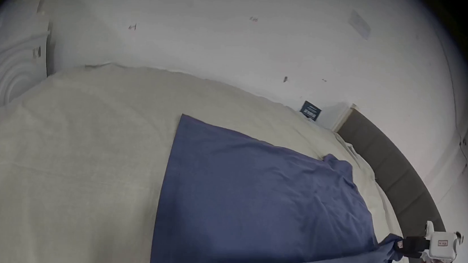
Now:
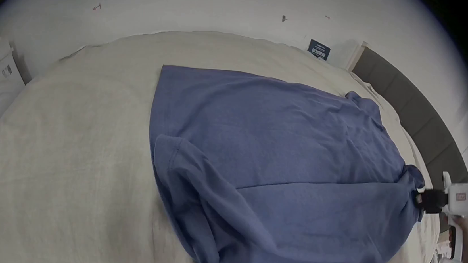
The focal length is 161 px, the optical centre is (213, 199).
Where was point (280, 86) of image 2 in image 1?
[267, 149]
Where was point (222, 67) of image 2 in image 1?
[225, 125]
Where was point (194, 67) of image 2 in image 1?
[204, 121]
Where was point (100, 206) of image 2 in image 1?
[123, 217]
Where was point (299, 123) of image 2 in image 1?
[277, 182]
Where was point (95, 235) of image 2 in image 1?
[116, 238]
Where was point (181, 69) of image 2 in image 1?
[194, 121]
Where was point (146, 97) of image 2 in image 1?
[165, 140]
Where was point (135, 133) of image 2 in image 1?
[155, 169]
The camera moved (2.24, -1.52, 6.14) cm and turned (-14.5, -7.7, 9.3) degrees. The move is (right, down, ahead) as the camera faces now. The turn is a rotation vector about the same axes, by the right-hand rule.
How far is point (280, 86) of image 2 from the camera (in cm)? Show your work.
Same point in image 1: (267, 149)
Lens distortion: too large to triangulate
Depth by eye ≈ 23.2 cm
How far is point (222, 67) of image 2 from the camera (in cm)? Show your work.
Same point in image 1: (225, 125)
Lens distortion: too large to triangulate
Depth by eye ≈ 25.1 cm
